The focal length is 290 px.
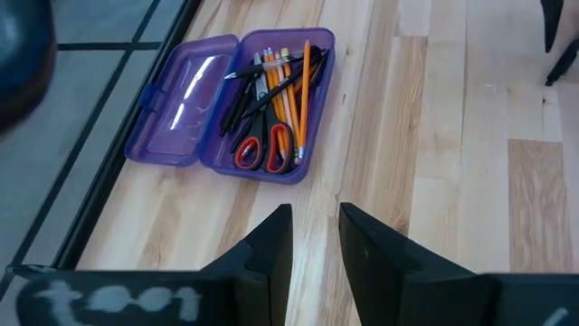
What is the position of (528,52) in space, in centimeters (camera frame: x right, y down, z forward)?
(27.7, -13.3, 33.8)

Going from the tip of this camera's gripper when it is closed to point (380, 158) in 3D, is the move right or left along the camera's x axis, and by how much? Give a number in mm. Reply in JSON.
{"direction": "right", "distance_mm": 91}

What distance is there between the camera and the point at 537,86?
31.9cm

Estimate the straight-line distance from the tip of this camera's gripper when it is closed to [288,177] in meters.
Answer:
0.214

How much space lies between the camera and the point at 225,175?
37.4 centimetres

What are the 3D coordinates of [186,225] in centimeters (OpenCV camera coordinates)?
(-13.1, 7.4, 36.5)

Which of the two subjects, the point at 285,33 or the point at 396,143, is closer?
the point at 396,143

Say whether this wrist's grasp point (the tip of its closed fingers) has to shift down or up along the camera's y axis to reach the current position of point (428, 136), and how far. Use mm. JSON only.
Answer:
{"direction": "up", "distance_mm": 53}

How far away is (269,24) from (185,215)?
32.5cm

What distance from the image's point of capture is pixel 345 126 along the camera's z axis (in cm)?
36.2

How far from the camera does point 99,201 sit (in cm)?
40.8

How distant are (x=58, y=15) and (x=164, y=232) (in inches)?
122.66

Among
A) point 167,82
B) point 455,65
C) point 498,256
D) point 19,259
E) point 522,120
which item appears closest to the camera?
point 498,256

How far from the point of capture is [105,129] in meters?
1.765

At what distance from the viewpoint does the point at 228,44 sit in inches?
17.70

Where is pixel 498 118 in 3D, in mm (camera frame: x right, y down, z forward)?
(226, -52, 317)

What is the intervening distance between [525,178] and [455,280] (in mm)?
317

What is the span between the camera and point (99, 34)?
2.198 metres

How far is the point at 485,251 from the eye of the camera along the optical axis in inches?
10.66

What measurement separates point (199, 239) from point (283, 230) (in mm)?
301

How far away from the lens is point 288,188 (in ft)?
1.145

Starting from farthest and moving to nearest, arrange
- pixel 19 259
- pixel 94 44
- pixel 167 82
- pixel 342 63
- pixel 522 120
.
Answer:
pixel 94 44, pixel 19 259, pixel 167 82, pixel 342 63, pixel 522 120

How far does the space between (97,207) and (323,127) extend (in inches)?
13.04

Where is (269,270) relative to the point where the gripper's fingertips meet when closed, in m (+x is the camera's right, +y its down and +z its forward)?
(-0.015, 0.002, -0.050)

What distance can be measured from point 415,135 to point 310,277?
0.196 m

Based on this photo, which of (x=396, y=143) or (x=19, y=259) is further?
(x=19, y=259)
